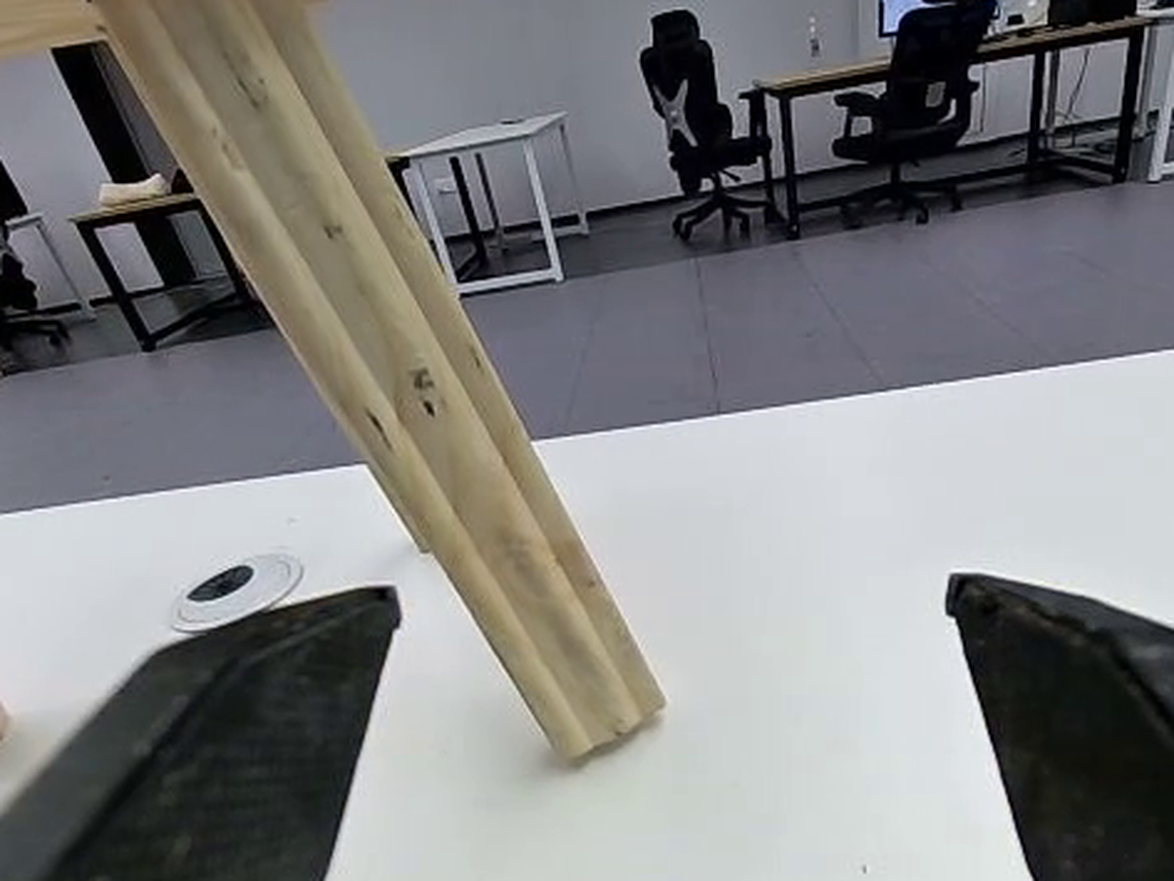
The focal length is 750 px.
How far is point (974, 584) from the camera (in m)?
0.095
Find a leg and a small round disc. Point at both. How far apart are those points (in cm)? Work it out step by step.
Leg: at (214, 35), depth ≈ 14.8 cm
Small round disc: at (256, 581), depth ≈ 33.4 cm
Gap in the image plane ≈ 15.7 cm
Depth gap = 33.4 - 14.8 = 18.6 cm
Total distance = √(gap in the image plane² + depth gap²) = √(15.7² + 18.6²) = 24.3 cm
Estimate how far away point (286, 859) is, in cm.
7.2
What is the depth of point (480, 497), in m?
0.186
